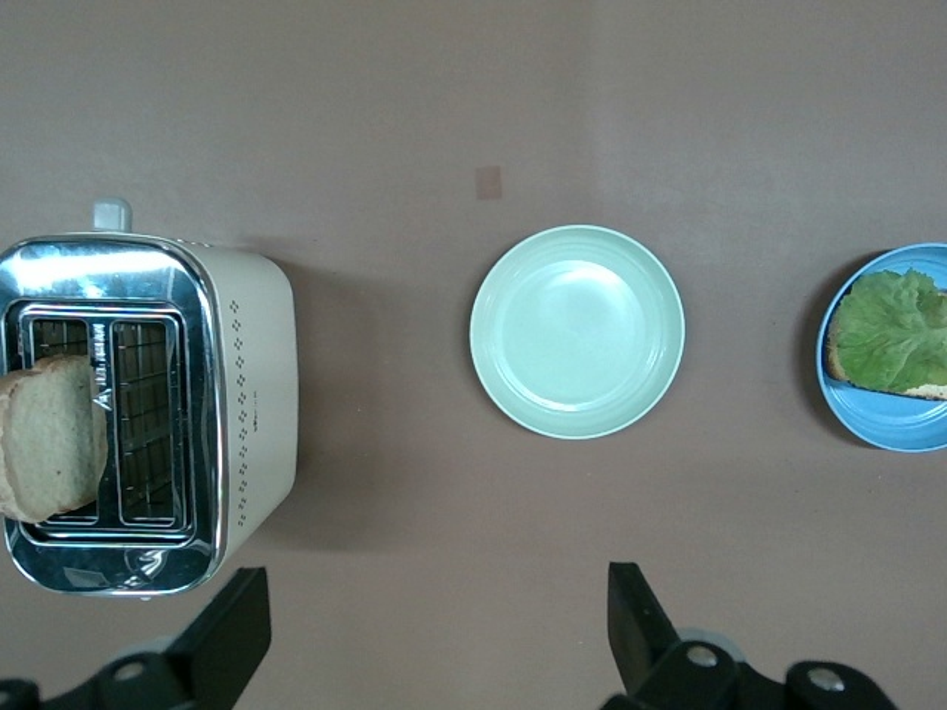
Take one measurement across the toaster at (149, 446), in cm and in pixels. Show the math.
Actual span ≈ 24.8 cm
Edge pixels: (149, 235), (149, 595)
Span in pixels = 595 − 235 = 360 px
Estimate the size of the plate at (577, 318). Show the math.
Actual span ≈ 20.0 cm
Edge pixels: (577, 225), (577, 438)
Span in pixels = 438 − 225 = 213 px
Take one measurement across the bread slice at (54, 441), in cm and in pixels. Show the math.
Actual span ≈ 10.2 cm
Edge pixels: (54, 357), (54, 514)
Span in pixels = 514 − 357 = 157 px
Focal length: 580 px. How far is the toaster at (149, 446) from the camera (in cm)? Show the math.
Distance = focal length × actual span ÷ span in pixels = 580 × 24.8 ÷ 360 = 40.0 cm
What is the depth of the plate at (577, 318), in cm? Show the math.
Distance = focal length × actual span ÷ span in pixels = 580 × 20.0 ÷ 213 = 54.5 cm
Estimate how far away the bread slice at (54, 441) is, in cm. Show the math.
Distance = focal length × actual span ÷ span in pixels = 580 × 10.2 ÷ 157 = 37.7 cm
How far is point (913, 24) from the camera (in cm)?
52.4
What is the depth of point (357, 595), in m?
0.59
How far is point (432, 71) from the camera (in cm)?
52.7
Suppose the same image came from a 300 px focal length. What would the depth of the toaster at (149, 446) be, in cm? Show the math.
Distance = focal length × actual span ÷ span in pixels = 300 × 24.8 ÷ 360 = 20.7 cm
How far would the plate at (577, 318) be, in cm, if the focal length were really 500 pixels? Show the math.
Distance = focal length × actual span ÷ span in pixels = 500 × 20.0 ÷ 213 = 46.9 cm
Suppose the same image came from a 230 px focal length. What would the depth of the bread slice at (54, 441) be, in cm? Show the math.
Distance = focal length × actual span ÷ span in pixels = 230 × 10.2 ÷ 157 = 14.9 cm
